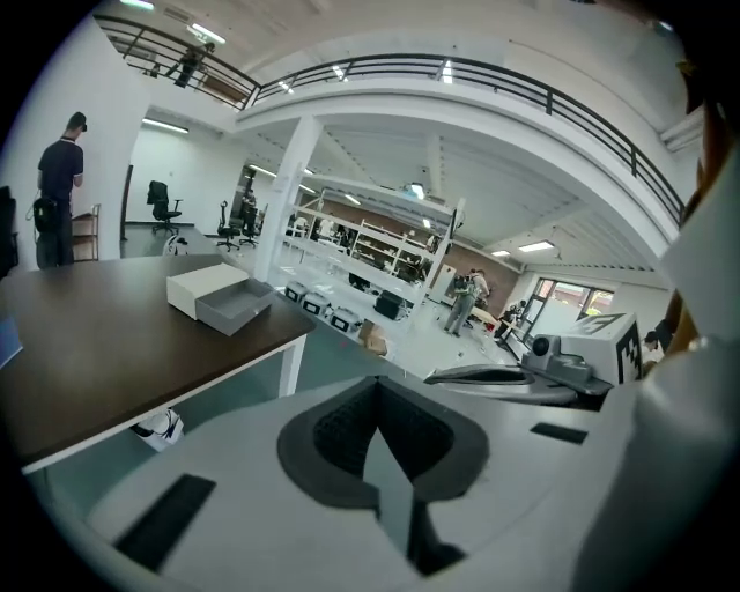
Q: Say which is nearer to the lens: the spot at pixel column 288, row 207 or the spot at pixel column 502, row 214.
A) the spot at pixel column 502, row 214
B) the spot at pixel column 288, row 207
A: B
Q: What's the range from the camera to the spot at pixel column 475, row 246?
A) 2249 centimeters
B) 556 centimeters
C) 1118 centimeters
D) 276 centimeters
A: B
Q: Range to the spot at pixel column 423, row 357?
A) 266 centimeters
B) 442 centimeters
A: A
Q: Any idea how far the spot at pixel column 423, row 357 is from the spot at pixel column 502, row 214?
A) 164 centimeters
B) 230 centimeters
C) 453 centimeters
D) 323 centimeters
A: D
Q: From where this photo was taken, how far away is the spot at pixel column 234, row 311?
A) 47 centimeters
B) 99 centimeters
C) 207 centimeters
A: A
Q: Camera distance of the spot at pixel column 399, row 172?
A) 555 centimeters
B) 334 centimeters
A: B
